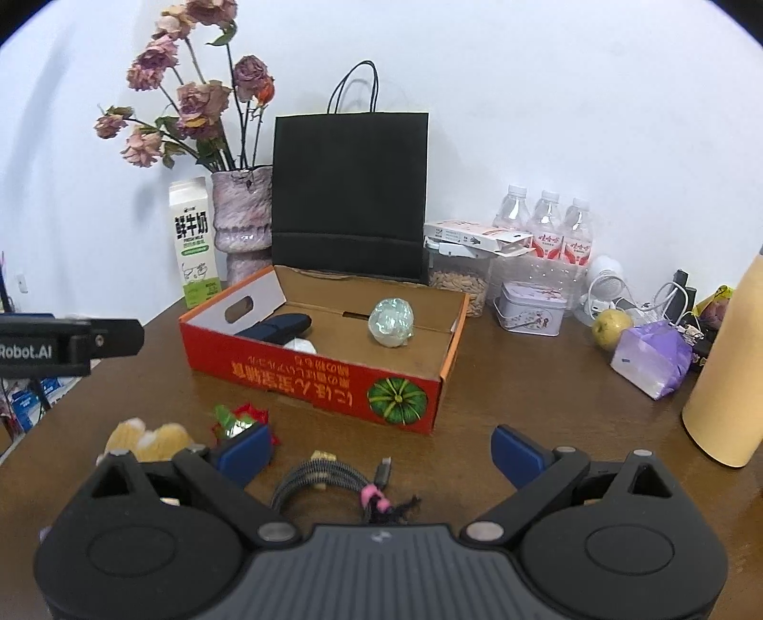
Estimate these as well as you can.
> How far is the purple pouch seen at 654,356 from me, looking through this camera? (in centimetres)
39.0 centimetres
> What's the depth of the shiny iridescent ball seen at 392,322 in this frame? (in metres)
0.462 metres
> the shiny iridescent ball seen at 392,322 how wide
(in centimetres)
6.1 centimetres
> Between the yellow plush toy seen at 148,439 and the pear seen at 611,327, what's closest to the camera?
The yellow plush toy
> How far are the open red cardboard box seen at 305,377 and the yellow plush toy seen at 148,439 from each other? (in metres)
0.171 metres
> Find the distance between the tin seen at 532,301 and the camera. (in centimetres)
52.5 centimetres
